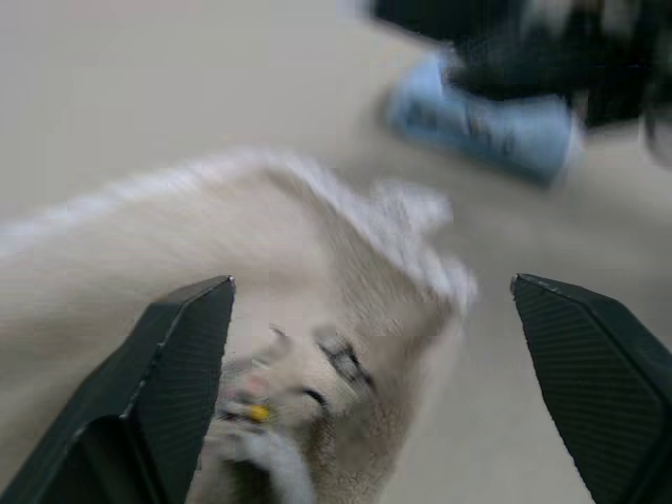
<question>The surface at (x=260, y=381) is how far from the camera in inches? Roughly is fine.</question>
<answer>6 in</answer>
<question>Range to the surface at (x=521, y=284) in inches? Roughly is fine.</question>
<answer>4 in</answer>
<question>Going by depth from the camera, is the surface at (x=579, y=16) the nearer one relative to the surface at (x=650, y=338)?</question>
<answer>Nope</answer>
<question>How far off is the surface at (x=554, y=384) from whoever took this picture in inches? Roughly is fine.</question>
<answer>3 in</answer>
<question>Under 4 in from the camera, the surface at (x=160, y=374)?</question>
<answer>Yep</answer>
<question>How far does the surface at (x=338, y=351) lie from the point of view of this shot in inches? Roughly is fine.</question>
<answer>6 in</answer>
